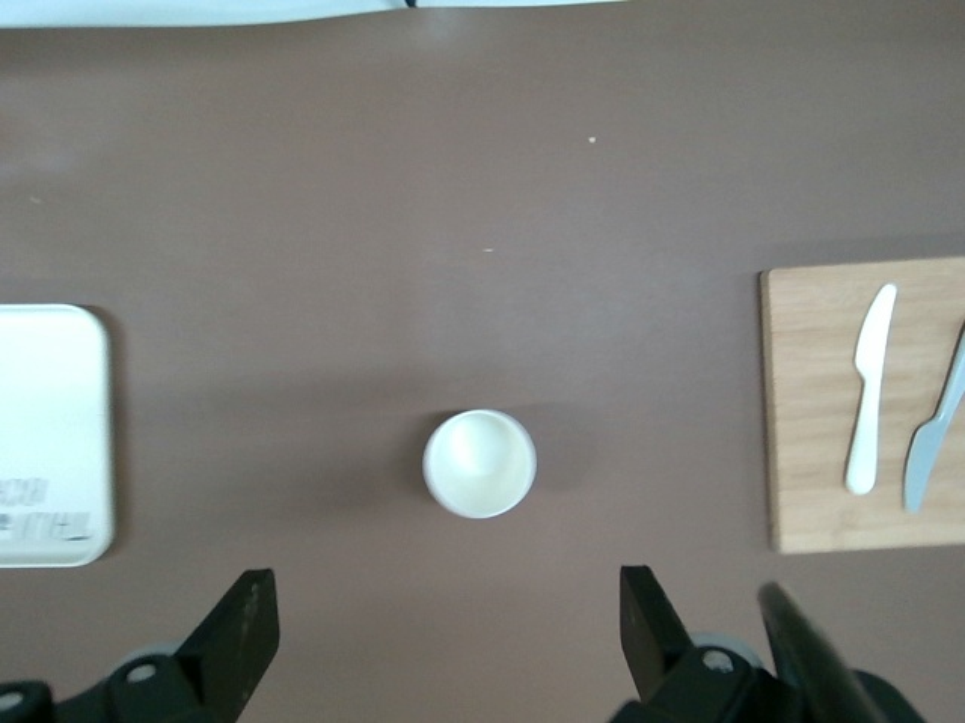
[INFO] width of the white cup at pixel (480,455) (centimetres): 8.0
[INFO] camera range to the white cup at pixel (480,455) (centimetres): 45.9
